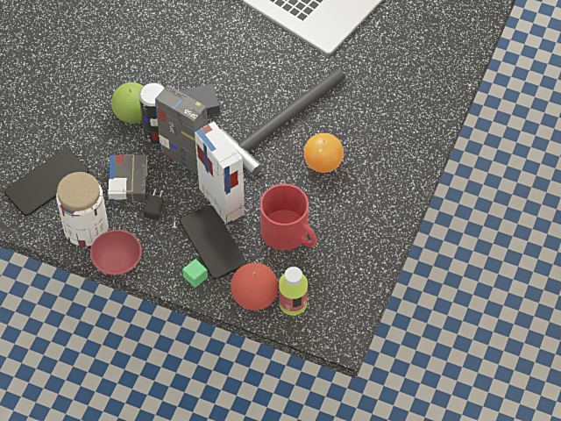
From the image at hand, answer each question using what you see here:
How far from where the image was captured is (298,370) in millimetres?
3508

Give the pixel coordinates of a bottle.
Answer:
[293,291]

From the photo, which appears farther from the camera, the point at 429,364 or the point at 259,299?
the point at 429,364

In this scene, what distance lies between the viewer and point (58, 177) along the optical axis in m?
2.918

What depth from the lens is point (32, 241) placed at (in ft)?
9.367

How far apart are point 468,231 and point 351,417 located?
561mm

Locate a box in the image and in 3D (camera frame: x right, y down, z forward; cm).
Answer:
(128, 178), at (-28.3, -5.9, 289.2)

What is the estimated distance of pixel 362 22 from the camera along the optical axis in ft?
10.225

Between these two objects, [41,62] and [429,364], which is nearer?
[41,62]

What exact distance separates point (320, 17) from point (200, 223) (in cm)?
52.7

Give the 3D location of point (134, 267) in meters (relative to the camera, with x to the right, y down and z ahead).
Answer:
(-0.265, 0.104, 2.827)

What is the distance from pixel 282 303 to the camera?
275.4 centimetres

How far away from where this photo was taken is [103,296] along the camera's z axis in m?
3.606

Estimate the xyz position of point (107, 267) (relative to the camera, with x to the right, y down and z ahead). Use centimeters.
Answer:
(-31.4, 10.4, 282.1)

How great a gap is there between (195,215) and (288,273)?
265 millimetres

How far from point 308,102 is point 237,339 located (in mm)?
764

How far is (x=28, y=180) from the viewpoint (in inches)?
114.75

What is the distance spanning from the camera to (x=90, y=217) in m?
2.766

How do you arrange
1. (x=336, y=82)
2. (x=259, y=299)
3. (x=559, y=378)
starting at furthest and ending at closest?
1. (x=559, y=378)
2. (x=336, y=82)
3. (x=259, y=299)
